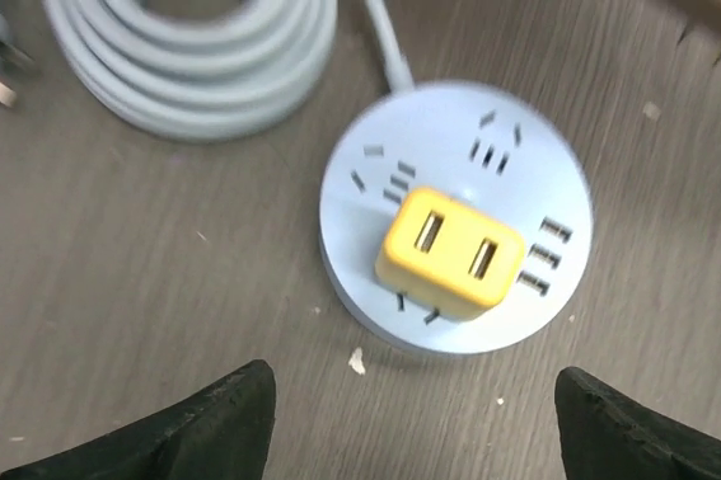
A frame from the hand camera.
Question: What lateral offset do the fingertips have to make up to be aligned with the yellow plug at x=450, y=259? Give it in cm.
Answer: Right: 1.1 cm.

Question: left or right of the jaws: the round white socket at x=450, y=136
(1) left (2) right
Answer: 2

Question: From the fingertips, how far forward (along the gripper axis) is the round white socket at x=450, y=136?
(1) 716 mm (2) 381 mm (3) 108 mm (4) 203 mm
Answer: 3

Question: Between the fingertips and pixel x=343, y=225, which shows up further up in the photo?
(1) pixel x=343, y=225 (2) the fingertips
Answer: 1

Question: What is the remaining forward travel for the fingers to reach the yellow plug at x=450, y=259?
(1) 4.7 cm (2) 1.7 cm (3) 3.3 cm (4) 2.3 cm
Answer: 3

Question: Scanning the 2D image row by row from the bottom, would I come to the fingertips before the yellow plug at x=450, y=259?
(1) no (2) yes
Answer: 2

